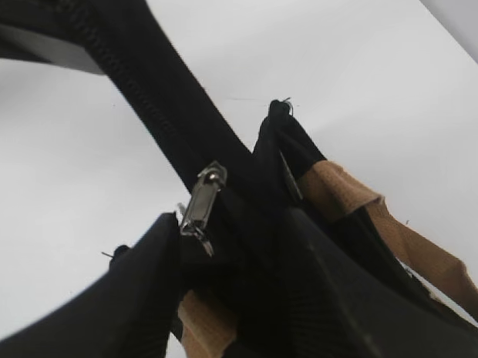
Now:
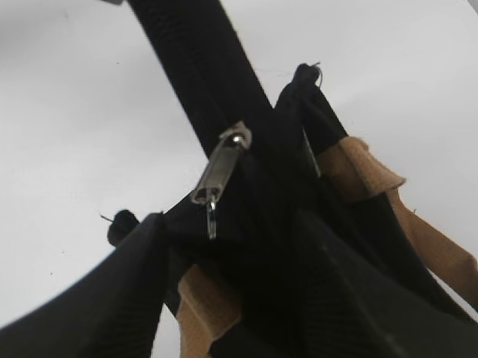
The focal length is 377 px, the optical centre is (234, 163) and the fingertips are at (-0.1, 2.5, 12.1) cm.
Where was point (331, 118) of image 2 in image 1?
[305, 145]
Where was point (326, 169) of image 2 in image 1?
[306, 192]
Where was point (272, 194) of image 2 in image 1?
[254, 218]
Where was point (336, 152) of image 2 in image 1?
[312, 175]
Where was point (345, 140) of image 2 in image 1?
[318, 164]
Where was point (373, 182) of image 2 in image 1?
[347, 201]
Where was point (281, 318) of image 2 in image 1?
[273, 332]
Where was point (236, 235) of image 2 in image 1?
[226, 260]
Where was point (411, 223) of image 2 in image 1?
[402, 235]
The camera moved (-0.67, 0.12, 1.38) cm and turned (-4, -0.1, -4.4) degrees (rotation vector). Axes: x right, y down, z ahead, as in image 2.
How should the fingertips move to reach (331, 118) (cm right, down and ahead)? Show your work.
In image 1: (305, 145)
Lens distortion: small
Without the rotation = (305, 145) rotated by (4, 0.1, 4.4) degrees = (308, 124)
Disparity in x = 308 - 331 = -23 px
Pixels from centre = 308 - 234 = 74 px
Depth = (focal length * move right - pixels from centre * move ahead) / disparity = (377 * (-0.67) - 74 * 1.38) / (-23) = (-252.59 - 102.12) / (-23) = -354.71 / (-23) = 15.4 cm
Right of the camera = (x - centre x) * depth / focal length = (331 - 234) * 15.4 / 377 = 4.0 cm
Down from the camera = (y - centre y) * depth / focal length = (118 - 163) * 15.4 / 377 = -1.8 cm
Offset = (right, down, depth) - fingertips = (4.0, -1.8, 15.4) - (-0.1, 2.5, 12.1) = (4.1, -4.3, 3.3) cm
Between the fingers? no
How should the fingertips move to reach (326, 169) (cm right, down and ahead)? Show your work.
In image 1: (306, 192)
Lens distortion: small
Without the rotation = (306, 192) rotated by (4, 0.1, 4.4) degrees = (305, 171)
Disparity in x = 305 - 326 = -21 px
Pixels from centre = 305 - 234 = 71 px
Depth = (focal length * move right - pixels from centre * move ahead) / disparity = (377 * (-0.67) - 71 * 1.38) / (-21) = (-252.59 - 97.98) / (-21) = -350.57 / (-21) = 16.7 cm
Right of the camera = (x - centre x) * depth / focal length = (326 - 234) * 16.7 / 377 = 4.1 cm
Down from the camera = (y - centre y) * depth / focal length = (169 - 163) * 16.7 / 377 = 0.3 cm
Offset = (right, down, depth) - fingertips = (4.1, 0.3, 16.7) - (-0.1, 2.5, 12.1) = (4.2, -2.2, 4.6) cm
Between the fingers? no
